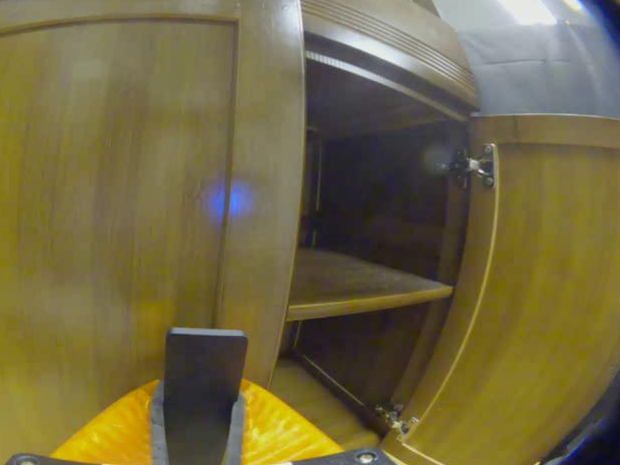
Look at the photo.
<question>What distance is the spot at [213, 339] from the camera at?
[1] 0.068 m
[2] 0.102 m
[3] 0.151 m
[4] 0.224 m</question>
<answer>[2]</answer>
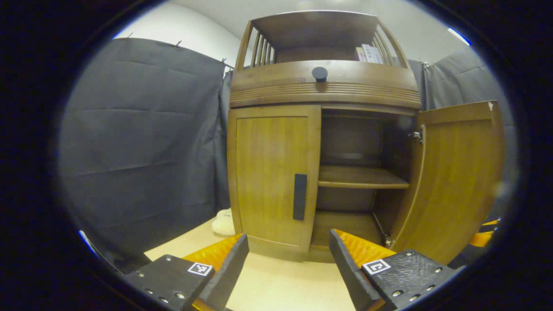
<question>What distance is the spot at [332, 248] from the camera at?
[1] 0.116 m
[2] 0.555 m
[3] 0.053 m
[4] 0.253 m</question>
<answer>[1]</answer>
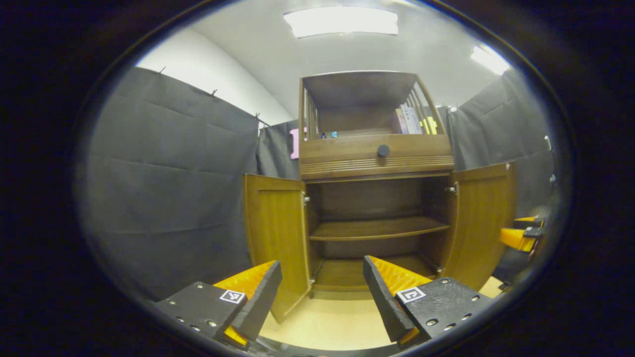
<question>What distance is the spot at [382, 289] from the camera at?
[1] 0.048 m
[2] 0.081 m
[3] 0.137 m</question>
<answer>[2]</answer>
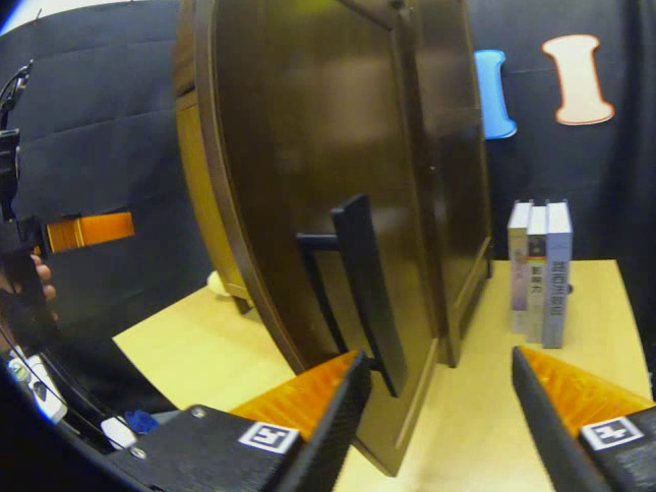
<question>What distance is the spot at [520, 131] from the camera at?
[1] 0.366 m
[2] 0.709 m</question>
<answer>[2]</answer>
